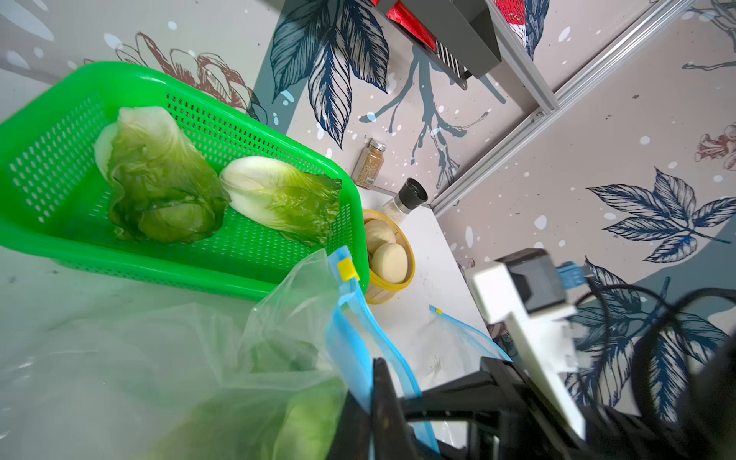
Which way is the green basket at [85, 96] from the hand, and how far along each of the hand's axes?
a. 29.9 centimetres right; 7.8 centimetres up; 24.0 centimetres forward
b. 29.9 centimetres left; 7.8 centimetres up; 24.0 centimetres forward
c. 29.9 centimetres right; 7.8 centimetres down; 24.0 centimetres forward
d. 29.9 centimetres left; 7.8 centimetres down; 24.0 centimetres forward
b. 29.9 centimetres left; 7.8 centimetres up; 24.0 centimetres forward
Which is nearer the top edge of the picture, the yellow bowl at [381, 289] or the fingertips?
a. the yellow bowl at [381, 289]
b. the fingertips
a. the yellow bowl at [381, 289]
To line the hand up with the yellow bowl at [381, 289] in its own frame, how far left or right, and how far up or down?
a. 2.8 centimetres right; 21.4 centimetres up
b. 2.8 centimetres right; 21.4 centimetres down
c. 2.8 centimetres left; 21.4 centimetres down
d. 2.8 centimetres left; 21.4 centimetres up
b. 2.8 centimetres right; 21.4 centimetres down
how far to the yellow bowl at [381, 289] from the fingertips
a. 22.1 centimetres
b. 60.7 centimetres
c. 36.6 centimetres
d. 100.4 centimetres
c. 36.6 centimetres
